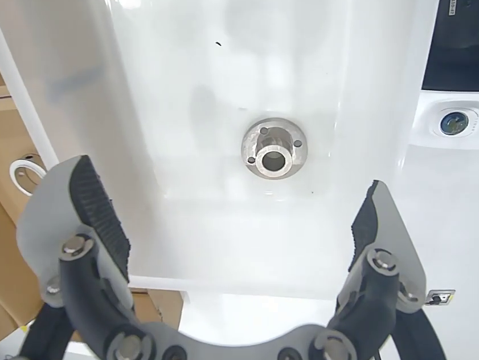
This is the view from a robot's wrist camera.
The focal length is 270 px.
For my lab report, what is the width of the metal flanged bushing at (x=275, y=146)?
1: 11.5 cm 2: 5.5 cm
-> 2
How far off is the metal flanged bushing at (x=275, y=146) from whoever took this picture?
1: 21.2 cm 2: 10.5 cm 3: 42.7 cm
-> 1
